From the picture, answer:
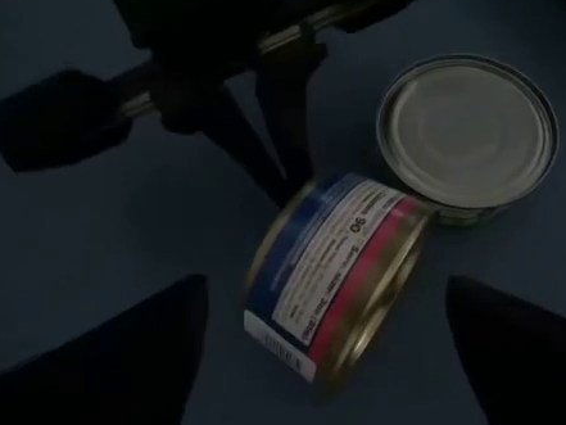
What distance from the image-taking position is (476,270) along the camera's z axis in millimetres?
210

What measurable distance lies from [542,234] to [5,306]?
29.3cm

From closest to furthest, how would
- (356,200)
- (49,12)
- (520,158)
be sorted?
1. (356,200)
2. (520,158)
3. (49,12)

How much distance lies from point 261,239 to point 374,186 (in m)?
0.089

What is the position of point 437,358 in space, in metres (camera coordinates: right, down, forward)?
(0.074, 0.070, 0.198)

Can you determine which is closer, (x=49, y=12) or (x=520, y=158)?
(x=520, y=158)

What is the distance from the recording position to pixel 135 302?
0.225 m

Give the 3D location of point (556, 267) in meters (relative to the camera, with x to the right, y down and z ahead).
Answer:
(0.137, 0.028, 0.206)

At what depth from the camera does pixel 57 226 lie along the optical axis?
247mm

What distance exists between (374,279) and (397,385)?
8.9cm

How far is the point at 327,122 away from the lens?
251 mm

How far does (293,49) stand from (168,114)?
0.057 meters

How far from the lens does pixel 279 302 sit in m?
0.146

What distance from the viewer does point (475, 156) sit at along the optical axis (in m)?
0.199

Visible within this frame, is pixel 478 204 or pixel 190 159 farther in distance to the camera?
pixel 190 159

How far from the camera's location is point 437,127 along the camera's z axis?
0.679 ft

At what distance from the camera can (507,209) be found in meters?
0.219
